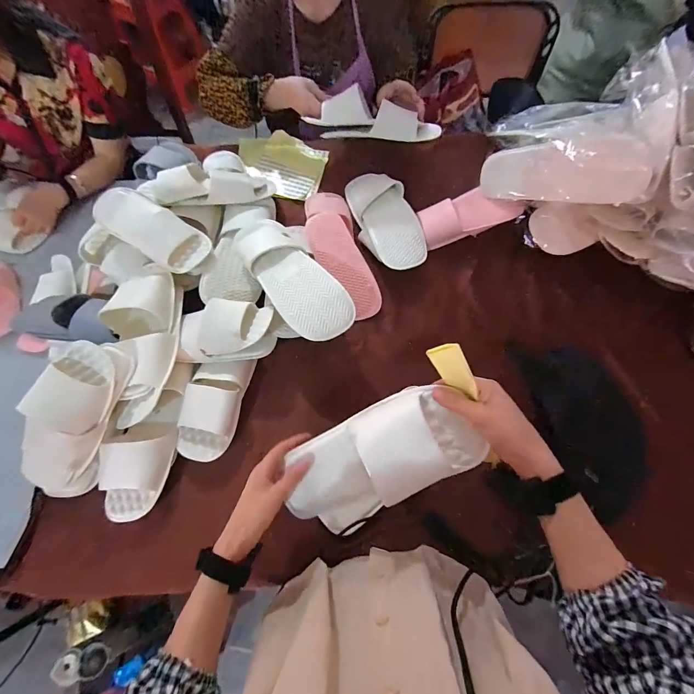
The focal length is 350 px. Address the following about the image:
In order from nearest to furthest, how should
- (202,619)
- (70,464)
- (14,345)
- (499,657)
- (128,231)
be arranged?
(499,657) → (202,619) → (70,464) → (128,231) → (14,345)

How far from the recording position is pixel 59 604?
1.03m

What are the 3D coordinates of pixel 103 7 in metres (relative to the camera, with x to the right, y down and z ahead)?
(-0.752, -1.046, 1.066)

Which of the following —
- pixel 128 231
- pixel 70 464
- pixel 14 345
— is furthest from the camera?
pixel 14 345

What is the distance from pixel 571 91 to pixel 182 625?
219.5 centimetres

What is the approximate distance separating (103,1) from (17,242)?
0.81 metres

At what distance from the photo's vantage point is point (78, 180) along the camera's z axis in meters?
0.94

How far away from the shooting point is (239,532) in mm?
401

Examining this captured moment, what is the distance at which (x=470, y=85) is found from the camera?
119.0 cm

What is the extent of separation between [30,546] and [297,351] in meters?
0.52

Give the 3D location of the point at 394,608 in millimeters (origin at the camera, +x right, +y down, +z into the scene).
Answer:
(47, 258, 340)

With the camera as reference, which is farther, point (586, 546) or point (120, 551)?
point (120, 551)

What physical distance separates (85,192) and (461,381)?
1123 mm

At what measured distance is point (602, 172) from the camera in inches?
23.41

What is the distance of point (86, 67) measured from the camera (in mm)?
860

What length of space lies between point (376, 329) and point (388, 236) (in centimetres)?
19.7

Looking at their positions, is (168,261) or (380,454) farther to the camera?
(168,261)

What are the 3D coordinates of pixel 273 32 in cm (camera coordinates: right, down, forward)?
(-17.6, -75.0, 82.3)

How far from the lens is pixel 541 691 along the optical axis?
0.23m

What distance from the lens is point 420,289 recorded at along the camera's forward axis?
70.5 cm

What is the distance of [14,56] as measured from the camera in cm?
82.4

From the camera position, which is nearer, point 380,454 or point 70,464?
point 380,454

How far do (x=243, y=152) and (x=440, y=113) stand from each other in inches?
30.44
